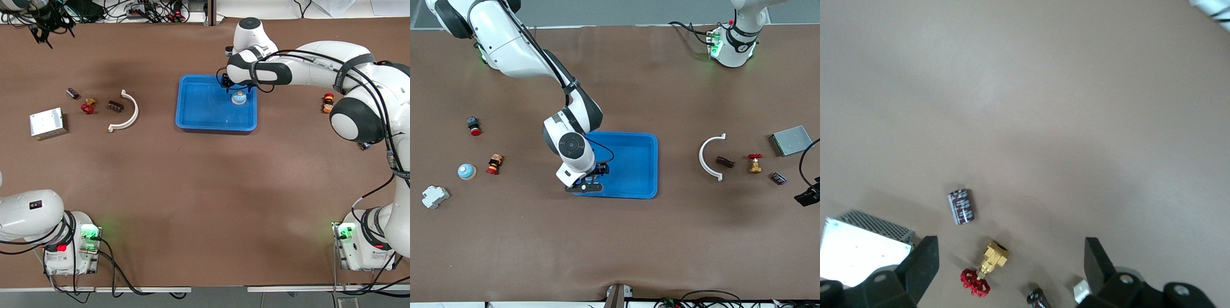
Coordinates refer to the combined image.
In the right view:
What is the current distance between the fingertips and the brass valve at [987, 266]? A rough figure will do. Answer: About 0.24 m from the brass valve at [987, 266].
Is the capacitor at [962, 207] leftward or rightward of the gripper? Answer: left
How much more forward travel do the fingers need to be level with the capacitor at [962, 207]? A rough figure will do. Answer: Something like 0.20 m.
